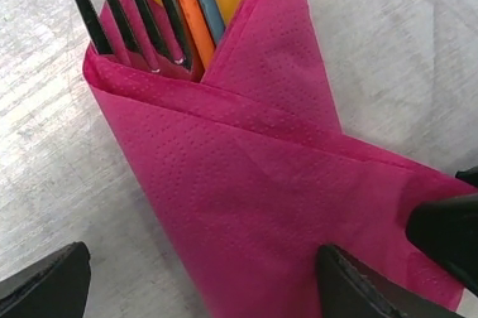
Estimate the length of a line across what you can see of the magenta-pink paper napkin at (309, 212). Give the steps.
Physical span ≈ 7.4 cm
Opposite edges: (191, 276), (408, 159)
Span in pixels = √((408 - 191)² + (276 - 159)²) = 247 px
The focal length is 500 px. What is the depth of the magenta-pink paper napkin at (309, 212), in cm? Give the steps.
Distance from the camera = focal length · physical span / span in pixels = 500 · 7.4 / 247 = 15.0 cm
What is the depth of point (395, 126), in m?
0.157
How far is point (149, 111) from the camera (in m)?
0.134
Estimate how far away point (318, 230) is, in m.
0.150
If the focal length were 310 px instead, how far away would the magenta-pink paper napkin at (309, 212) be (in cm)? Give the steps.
Distance from the camera = focal length · physical span / span in pixels = 310 · 7.4 / 247 = 9.3 cm
